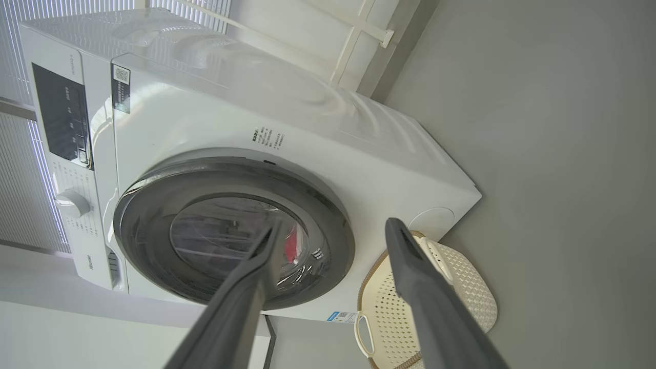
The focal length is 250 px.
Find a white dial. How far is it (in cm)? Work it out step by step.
Pixel: (74, 203)
Edge pixels: (65, 190), (80, 217)
Size in pixels = √((80 − 65)² + (217 − 190)²) = 31 px
True size ≈ 5.4 cm
Depth = focal length × true size / size in pixels = 250 × 5.4 / 31 = 43.5 cm
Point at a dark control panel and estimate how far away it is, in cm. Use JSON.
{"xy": [64, 118], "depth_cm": 37.0}
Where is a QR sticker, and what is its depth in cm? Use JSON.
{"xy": [122, 87], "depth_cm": 34.6}
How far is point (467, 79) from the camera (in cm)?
71.4
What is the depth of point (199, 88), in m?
0.364
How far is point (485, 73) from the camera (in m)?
0.654
